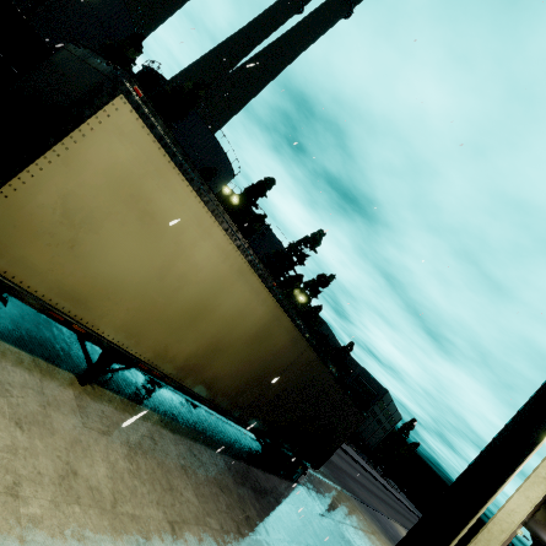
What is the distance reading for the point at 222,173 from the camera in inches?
1943

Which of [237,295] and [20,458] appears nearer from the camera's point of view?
[20,458]

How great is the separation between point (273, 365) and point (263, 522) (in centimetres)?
339

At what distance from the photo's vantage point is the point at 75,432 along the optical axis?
551cm

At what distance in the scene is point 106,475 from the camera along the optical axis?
5.46 metres

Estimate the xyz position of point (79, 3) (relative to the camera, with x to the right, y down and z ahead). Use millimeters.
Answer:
(-17046, -23666, 31060)

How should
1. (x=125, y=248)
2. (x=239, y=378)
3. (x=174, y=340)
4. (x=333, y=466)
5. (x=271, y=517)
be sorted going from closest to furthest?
(x=125, y=248) → (x=174, y=340) → (x=239, y=378) → (x=271, y=517) → (x=333, y=466)

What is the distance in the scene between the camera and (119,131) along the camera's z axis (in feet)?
14.5

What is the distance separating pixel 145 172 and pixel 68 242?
1.32m

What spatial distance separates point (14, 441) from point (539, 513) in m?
13.1

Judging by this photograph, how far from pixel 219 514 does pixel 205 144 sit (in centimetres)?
4285

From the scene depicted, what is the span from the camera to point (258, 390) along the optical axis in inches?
388

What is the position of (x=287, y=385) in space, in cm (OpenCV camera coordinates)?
(33, 288, 1065)

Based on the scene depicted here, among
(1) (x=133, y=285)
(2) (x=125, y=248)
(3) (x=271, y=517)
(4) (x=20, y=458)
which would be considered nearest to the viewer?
(4) (x=20, y=458)

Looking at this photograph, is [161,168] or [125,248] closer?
[161,168]

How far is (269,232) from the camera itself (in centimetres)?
5980

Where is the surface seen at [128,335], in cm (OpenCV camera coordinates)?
(-236, 98, 633)

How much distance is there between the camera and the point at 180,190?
17.7 feet

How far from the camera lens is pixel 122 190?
486cm

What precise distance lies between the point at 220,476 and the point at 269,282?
463cm

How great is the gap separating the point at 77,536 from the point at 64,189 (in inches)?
148

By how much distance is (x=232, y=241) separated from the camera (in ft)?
21.4

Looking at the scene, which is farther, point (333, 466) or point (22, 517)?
point (333, 466)
